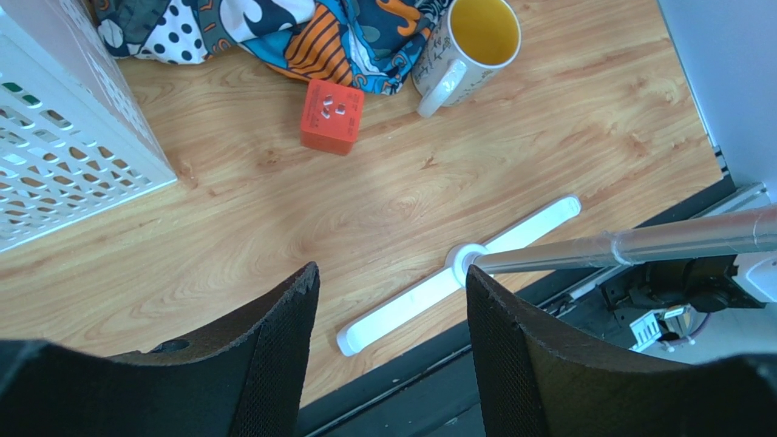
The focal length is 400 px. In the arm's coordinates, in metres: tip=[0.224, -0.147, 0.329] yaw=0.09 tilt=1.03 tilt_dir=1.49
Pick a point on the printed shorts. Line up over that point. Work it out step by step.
Printed shorts: at (300, 37)
Spot straight below the gripper: (314, 273)
Offset right in the image ≈ -0.030 m
Offset up in the image ≈ 0.255 m
Image right, in the arm's axes = (cos(yaw), sin(yaw)) = (cos(0.09), sin(0.09)) = (0.996, 0.090)
Image up, in the arm's axes = (-sin(yaw), cos(yaw)) = (-0.090, 0.996)
Move = offset right × image right + offset up × image up = -0.030 × (0.996, 0.090) + 0.255 × (-0.090, 0.996) = (-0.053, 0.251) m
New position = tip + move = (0.224, -0.147) + (-0.053, 0.251) = (0.171, 0.104) m
Length of the move = √((-0.053)² + 0.251²) = 0.257 m
Lined up before the move (within 0.02 m)? 0.257 ≥ 0.02, so no
